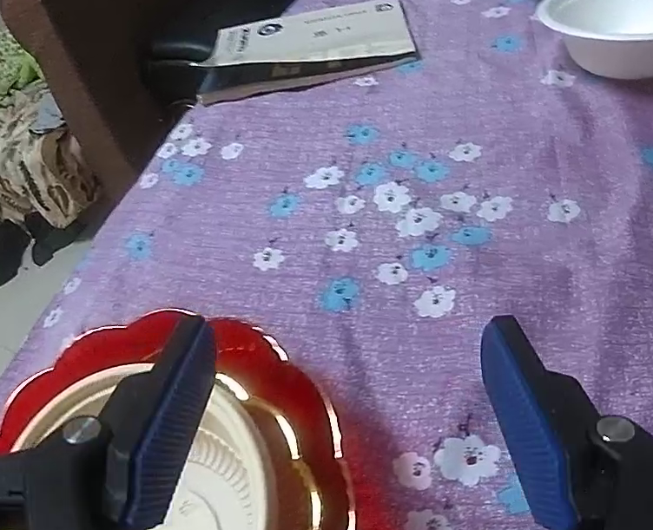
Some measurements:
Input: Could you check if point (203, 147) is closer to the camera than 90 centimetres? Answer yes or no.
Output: yes
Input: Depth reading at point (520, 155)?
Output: roughly 30.3 centimetres
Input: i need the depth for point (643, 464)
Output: roughly 6.8 centimetres
